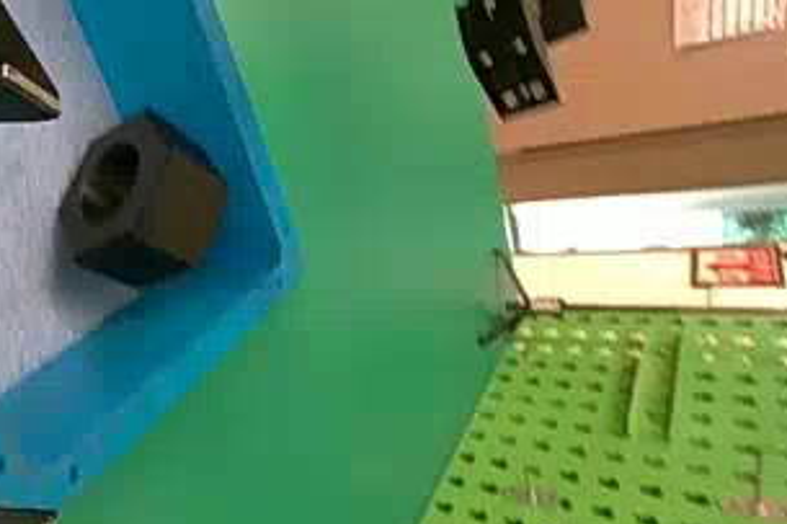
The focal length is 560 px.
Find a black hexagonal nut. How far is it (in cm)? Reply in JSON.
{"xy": [143, 207], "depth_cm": 29.7}
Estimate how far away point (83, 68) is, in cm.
34.1
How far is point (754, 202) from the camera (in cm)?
312.9
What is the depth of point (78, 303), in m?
0.343
